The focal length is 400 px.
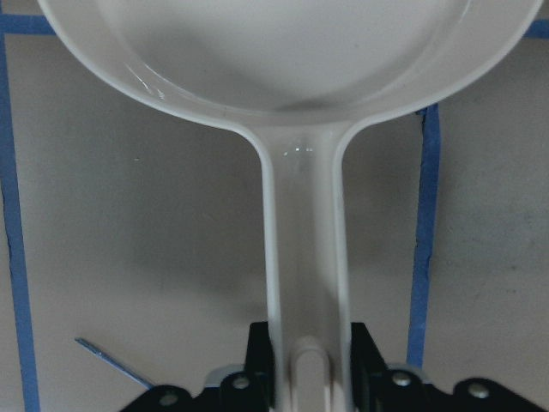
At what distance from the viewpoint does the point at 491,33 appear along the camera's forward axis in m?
0.178

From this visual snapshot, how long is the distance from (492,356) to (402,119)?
0.153m

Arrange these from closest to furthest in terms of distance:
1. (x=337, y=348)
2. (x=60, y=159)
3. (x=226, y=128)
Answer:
(x=337, y=348) < (x=226, y=128) < (x=60, y=159)

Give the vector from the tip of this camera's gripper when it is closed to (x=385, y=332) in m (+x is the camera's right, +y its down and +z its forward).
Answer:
(0.053, 0.017, 0.078)

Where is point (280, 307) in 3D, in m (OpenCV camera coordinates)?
(0.001, 0.036, 0.144)

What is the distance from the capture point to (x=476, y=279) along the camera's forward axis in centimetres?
23.3

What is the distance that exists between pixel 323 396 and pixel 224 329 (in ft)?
0.358

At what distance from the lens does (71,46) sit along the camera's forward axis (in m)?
0.165

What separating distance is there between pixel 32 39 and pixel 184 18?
0.086 metres

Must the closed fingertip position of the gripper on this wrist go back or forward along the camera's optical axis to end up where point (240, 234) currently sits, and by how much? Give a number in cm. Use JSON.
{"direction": "forward", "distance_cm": 6.9}

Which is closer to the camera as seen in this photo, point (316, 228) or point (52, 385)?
point (316, 228)

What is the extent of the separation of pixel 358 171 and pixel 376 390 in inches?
5.25

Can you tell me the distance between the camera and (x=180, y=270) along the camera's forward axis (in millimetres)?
233

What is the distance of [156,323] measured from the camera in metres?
0.238

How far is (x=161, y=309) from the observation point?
0.777 feet

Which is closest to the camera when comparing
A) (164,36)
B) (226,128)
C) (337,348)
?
(337,348)

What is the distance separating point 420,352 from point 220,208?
0.485 ft

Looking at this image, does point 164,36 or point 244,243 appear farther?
point 244,243

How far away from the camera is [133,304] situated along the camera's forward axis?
23.7cm

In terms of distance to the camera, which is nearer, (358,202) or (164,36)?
(164,36)

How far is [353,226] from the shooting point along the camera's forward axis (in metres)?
0.228

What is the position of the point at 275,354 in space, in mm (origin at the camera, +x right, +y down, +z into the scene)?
(0, 52, 142)

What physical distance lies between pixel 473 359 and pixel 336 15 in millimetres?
213

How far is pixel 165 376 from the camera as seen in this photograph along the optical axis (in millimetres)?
244

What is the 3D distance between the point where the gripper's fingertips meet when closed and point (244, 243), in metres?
0.085

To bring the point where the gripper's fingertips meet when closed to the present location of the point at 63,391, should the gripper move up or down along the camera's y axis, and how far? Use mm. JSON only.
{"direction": "down", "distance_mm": 57}

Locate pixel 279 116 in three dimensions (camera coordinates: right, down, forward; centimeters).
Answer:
(0.1, -4.7, 20.6)
